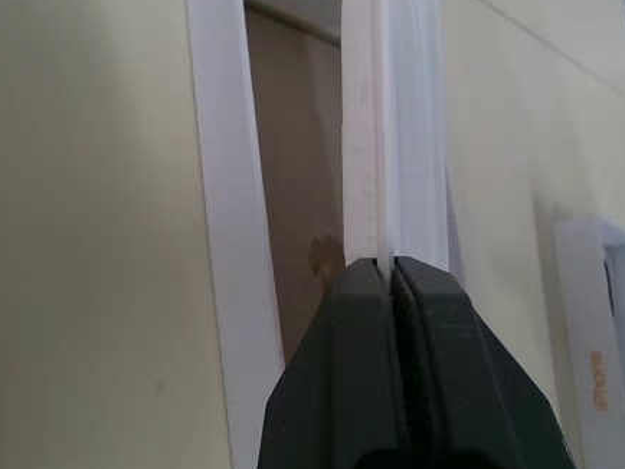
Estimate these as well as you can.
1. How far away does the spot at (156, 384) sit from the point where this was shot?
[1] 7 cm
[2] 13 cm
2
2. Depth of the spot at (174, 266) from the viewer?
[1] 24 cm
[2] 13 cm
2
3. The spot at (167, 43) or the spot at (457, 409), which one's closer?
[1] the spot at (457, 409)
[2] the spot at (167, 43)
1
4. What is the distance between the camera and the spot at (570, 282)?
[1] 70 cm
[2] 32 cm
2
5. Tell me how far into the scene the spot at (318, 46) sits, measured from the camera.
[1] 18 cm
[2] 11 cm
[3] 32 cm
[4] 56 cm
1
6. What's the range from the camera to the spot at (290, 29)?
[1] 10 cm
[2] 18 cm
2
